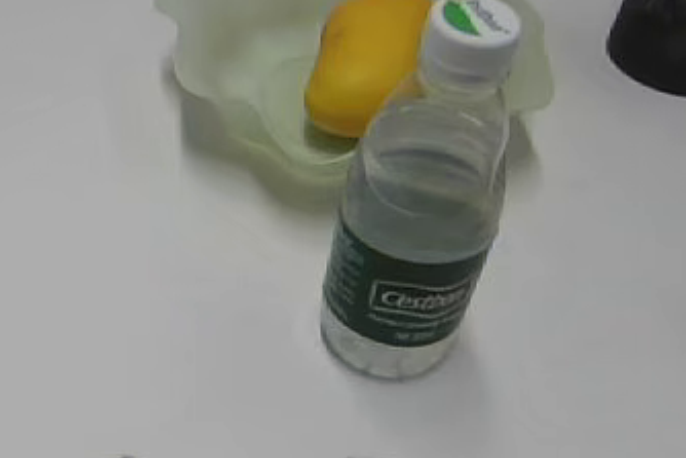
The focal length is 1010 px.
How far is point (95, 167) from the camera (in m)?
0.525
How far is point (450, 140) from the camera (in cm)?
35.6
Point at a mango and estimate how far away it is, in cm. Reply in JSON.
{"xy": [372, 29], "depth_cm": 53.7}
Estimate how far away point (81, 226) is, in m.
0.494
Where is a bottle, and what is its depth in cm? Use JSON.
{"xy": [424, 194], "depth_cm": 36.8}
